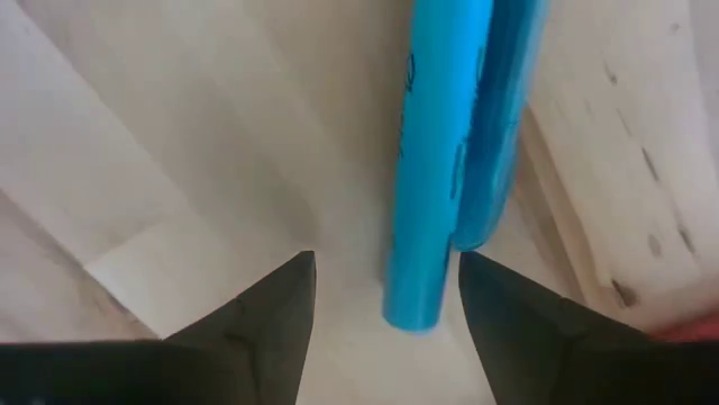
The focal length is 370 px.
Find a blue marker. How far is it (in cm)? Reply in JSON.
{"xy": [451, 24], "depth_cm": 7.3}
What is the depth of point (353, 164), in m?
0.10
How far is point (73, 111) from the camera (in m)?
0.10
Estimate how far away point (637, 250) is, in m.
0.12
